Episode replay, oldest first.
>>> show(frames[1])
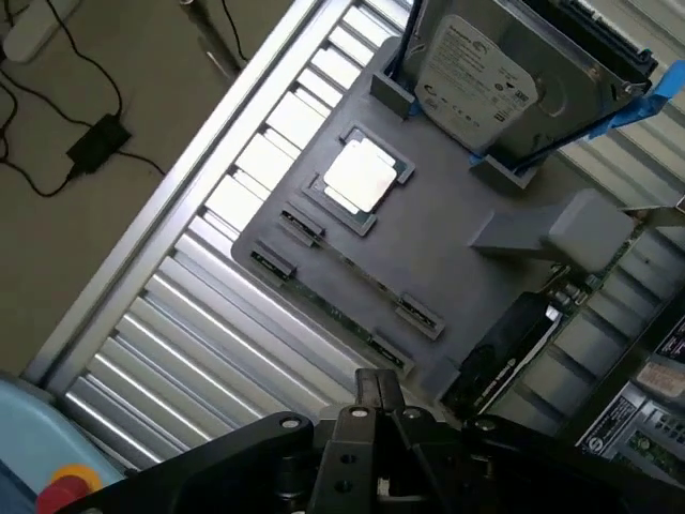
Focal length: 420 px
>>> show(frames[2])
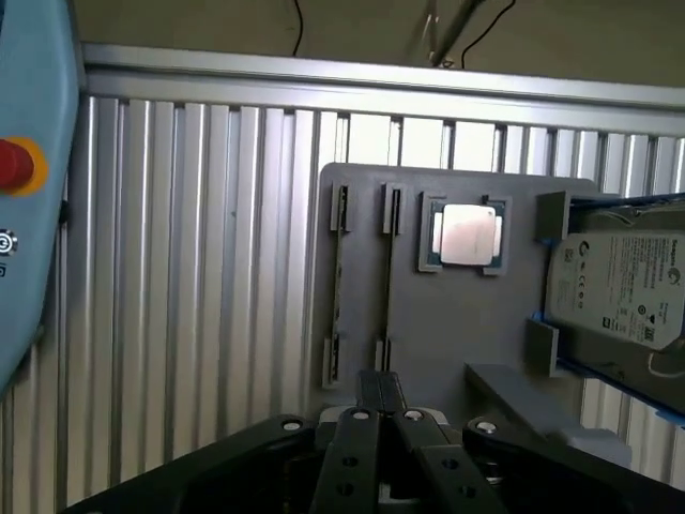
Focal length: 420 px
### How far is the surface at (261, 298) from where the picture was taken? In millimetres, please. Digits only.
318

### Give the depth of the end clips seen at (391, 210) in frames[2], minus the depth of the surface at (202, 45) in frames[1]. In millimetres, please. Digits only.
-857

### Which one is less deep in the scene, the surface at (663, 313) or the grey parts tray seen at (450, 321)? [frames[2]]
surface at (663, 313)

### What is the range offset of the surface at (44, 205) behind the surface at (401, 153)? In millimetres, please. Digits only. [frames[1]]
866

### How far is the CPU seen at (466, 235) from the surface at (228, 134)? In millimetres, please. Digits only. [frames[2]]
189

